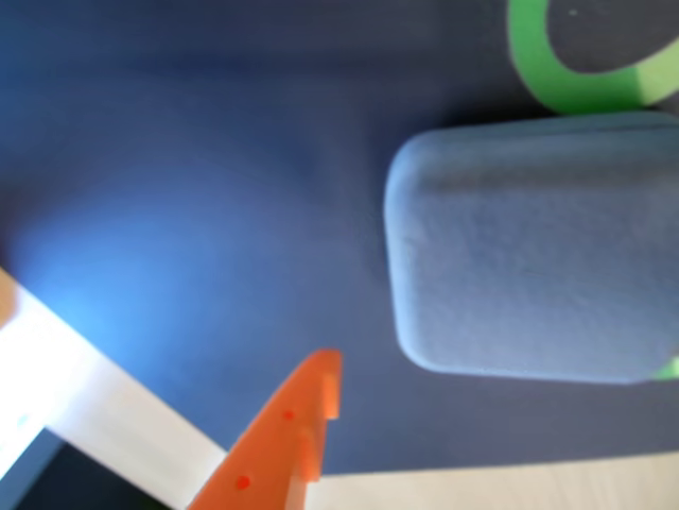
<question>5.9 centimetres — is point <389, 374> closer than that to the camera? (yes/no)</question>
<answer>no</answer>
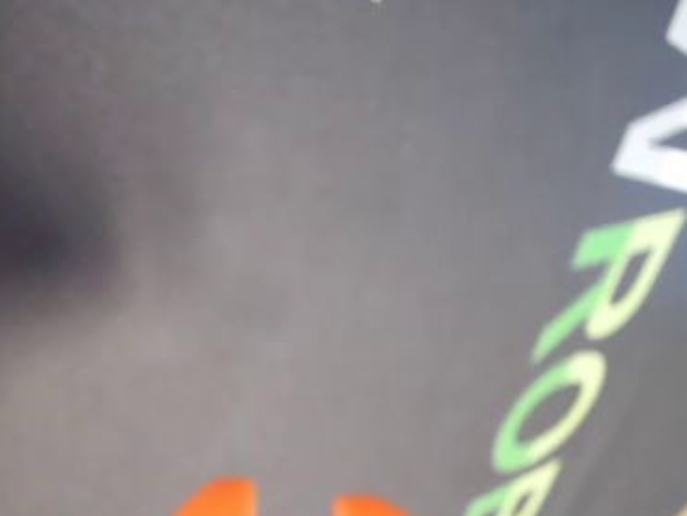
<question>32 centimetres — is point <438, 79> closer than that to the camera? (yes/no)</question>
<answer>yes</answer>
